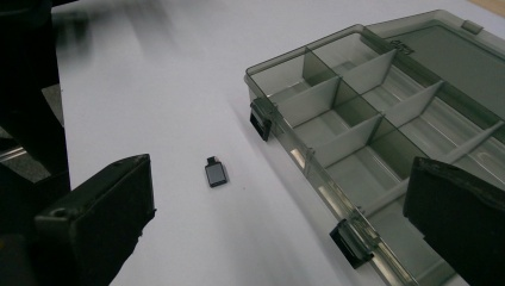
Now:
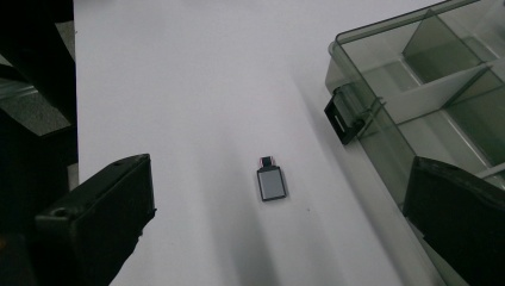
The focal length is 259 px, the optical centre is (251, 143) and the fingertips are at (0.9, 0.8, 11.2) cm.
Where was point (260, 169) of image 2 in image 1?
[207, 165]
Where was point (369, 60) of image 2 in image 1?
[279, 84]
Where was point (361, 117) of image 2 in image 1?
[267, 118]
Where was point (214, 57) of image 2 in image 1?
[170, 94]
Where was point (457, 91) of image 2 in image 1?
[333, 95]
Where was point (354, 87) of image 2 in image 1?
[260, 100]
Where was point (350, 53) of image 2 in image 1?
[257, 80]
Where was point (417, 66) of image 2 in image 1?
[312, 84]
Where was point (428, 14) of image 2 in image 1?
[306, 50]
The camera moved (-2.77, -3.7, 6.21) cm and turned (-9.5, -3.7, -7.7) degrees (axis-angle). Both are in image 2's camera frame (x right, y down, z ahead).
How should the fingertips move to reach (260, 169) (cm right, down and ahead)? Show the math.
In image 1: (207, 165)
Lens distortion: small
With the camera's turn undone = (207, 165) rotated by (9.5, 3.7, 7.7) degrees = (224, 117)
Disparity in y = 117 - 169 = -52 px
Pixels from centre = 117 - 143 = -26 px
Depth = (focal length * move down - pixels from centre * move ahead) / disparity = (259 * (-3.7) - (-26) * 6.21) / (-52) = (-958.3 - (-161.46)) / (-52) = -796.84 / (-52) = 15.3 cm
Right of the camera = (x - centre x) * depth / focal length = (260 - 251) * 15.3 / 259 = 0.5 cm
Down from the camera = (y - centre y) * depth / focal length = (169 - 143) * 15.3 / 259 = 1.5 cm
From the fingertips = (right, down, depth) - fingertips = (0.5, 1.5, 15.3) - (0.9, 0.8, 11.2) = (-0.4, 0.7, 4.1) cm
Between the fingers? no
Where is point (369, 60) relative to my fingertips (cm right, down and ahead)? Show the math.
In image 1: (279, 84)
Lens distortion: small
With the camera's turn undone = (279, 84) rotated by (9.5, 3.7, 7.7) degrees = (309, 42)
Disparity in x = 309 - 369 = -60 px
Pixels from centre = 309 - 251 = 58 px
Depth = (focal length * move right - pixels from centre * move ahead) / disparity = (259 * (-2.77) - 58 * 6.21) / (-60) = (-717.43 - 360.18) / (-60) = -1077.61 / (-60) = 18.0 cm
Right of the camera ≈ 8.3 cm
Down from the camera ≈ -5.9 cm
From the fingertips = (right, down, depth) - fingertips = (8.3, -5.9, 18.0) - (0.9, 0.8, 11.2) = (7.4, -6.7, 6.8) cm
Between the fingers? no
